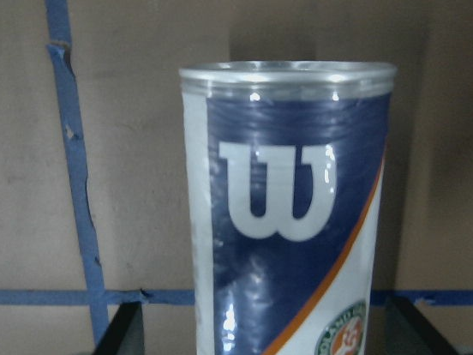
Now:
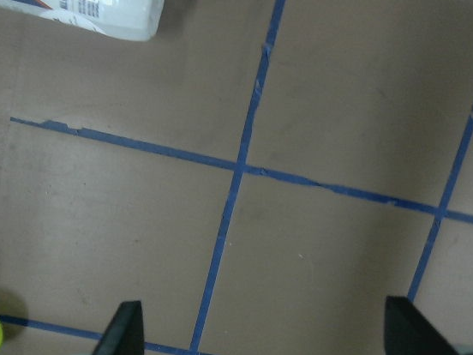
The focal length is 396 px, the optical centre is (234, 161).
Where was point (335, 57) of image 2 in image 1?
[218, 32]
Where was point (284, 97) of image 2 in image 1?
[136, 145]
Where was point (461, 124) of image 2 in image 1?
out of view
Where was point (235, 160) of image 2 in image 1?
[84, 286]
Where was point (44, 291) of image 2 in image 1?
out of view
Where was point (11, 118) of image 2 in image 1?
out of view
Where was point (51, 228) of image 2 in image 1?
out of view
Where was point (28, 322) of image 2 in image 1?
out of view
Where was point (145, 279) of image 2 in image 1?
out of view
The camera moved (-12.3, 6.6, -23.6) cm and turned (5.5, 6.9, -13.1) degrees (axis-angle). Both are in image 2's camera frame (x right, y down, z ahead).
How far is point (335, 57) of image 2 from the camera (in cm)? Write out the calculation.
Same point in image 1: (218, 32)
Lens distortion: small
With the camera's turn undone = (218, 32) rotated by (-5.5, -6.9, 13.1) degrees = (196, 66)
Shift in x = 196 - 335 = -139 px
Pixels from centre = 196 - 234 = -38 px
Depth = (focal length * move right - pixels from centre * move ahead) / shift = (396 * (-12.3) - (-38) * (-23.6)) / (-139) = (-4870.8 - 896.8) / (-139) = -5767.6 / (-139) = 41.5 cm
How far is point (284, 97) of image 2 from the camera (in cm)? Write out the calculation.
Same point in image 1: (136, 145)
Lens distortion: small
With the camera's turn undone = (136, 145) rotated by (-5.5, -6.9, 13.1) degrees = (86, 155)
Shift in x = 86 - 284 = -198 px
Pixels from centre = 86 - 234 = -148 px
Depth = (focal length * move right - pixels from centre * move ahead) / shift = (396 * (-12.3) - (-148) * (-23.6)) / (-198) = (-4870.8 - 3492.8) / (-198) = -8363.6 / (-198) = 42.2 cm
